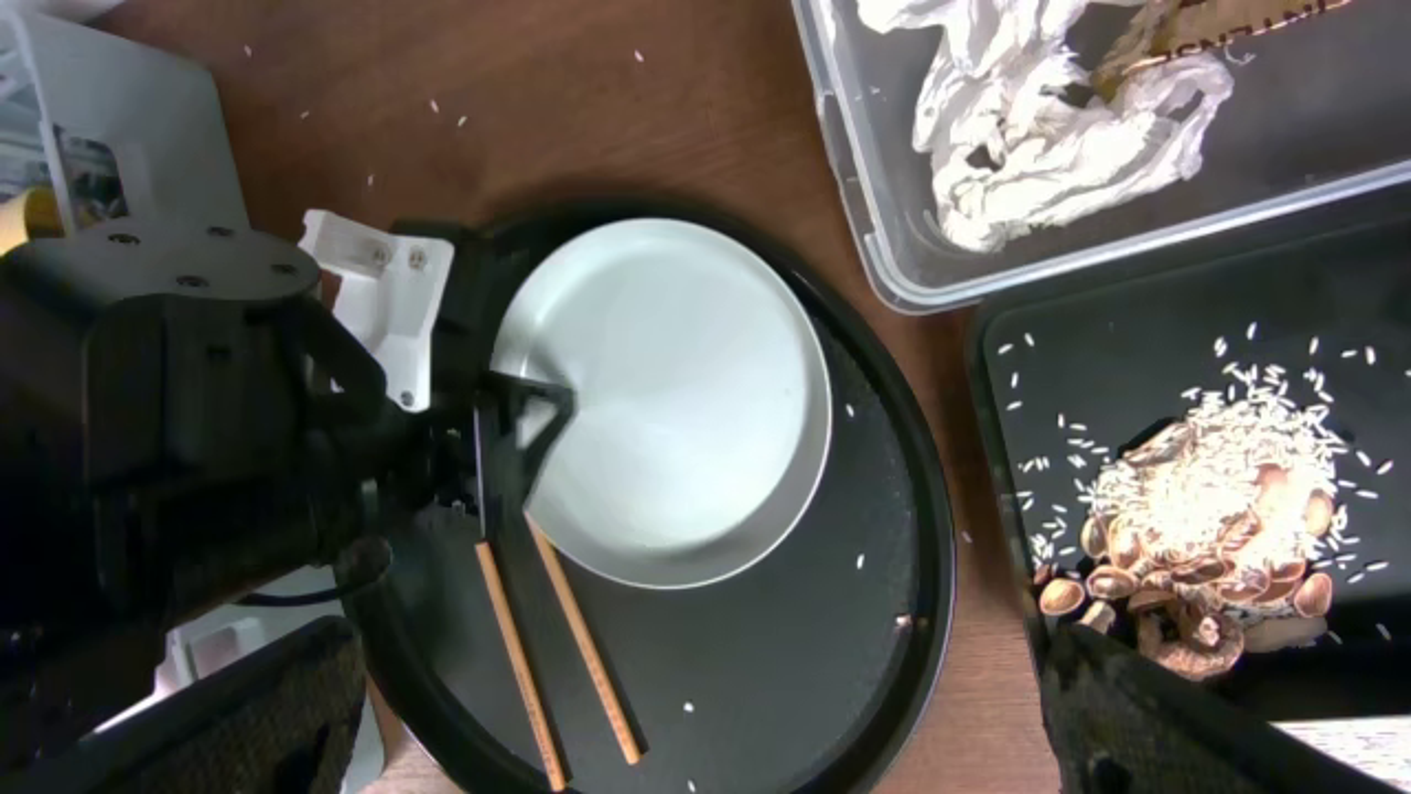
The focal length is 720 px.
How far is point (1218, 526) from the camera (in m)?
0.299
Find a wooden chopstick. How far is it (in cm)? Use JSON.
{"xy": [541, 541], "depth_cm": 40.7}
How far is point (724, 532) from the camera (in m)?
0.372
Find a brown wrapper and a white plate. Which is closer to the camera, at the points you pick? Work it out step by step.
Brown wrapper: pixel (1162, 45), depth ≈ 27.1 cm
White plate: pixel (653, 318), depth ≈ 37.4 cm
Compare the depths: 27.1 < 37.4
Closer: brown wrapper
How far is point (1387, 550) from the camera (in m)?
0.285
